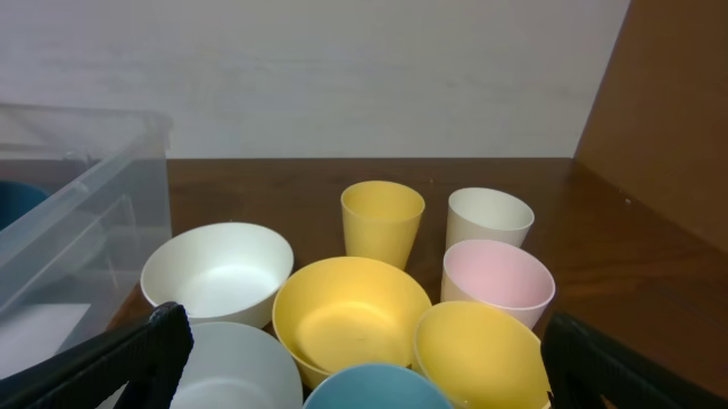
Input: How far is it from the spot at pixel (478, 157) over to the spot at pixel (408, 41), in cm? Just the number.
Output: 24.7
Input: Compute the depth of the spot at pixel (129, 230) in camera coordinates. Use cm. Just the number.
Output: 31.1
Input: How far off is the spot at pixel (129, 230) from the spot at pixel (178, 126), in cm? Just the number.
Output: 30.1
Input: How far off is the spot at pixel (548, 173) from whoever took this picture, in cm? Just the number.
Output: 64.0
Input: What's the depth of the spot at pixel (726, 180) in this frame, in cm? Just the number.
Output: 45.6
